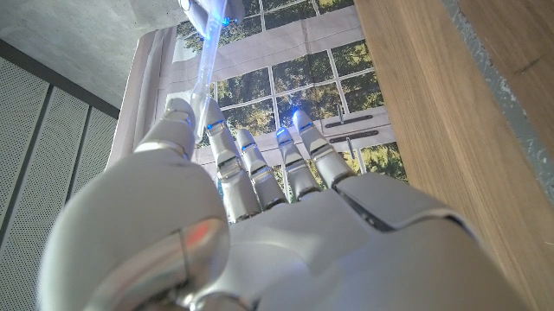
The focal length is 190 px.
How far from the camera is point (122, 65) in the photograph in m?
1.060

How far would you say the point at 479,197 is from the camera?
269 mm

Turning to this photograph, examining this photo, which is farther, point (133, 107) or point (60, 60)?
point (60, 60)

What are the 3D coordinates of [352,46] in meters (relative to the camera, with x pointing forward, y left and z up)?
(0.605, -0.250, 0.328)

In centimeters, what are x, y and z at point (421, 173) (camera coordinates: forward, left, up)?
(39.6, -30.4, -2.5)

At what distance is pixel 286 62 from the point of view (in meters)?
0.638

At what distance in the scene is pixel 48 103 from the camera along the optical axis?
1.018 meters

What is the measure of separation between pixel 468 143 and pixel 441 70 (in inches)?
4.49

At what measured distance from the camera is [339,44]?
618mm

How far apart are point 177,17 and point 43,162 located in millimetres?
937

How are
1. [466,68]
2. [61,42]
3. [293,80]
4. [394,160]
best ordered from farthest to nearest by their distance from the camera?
[61,42] → [293,80] → [394,160] → [466,68]

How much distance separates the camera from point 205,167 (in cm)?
57.1

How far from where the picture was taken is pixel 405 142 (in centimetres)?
44.0

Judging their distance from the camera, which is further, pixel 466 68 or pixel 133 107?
pixel 133 107

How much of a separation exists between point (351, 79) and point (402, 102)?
181mm

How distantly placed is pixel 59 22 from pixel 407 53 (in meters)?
1.335

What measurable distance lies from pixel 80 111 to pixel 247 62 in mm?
1161

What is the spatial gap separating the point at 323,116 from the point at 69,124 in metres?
1.403

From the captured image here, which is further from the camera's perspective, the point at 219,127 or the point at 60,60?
the point at 60,60

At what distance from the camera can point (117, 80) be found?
115.7 centimetres

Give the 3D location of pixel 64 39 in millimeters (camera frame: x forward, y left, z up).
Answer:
(915, 983, 525)

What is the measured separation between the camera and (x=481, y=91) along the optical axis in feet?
0.802

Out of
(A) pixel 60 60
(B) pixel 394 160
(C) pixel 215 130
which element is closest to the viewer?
(C) pixel 215 130
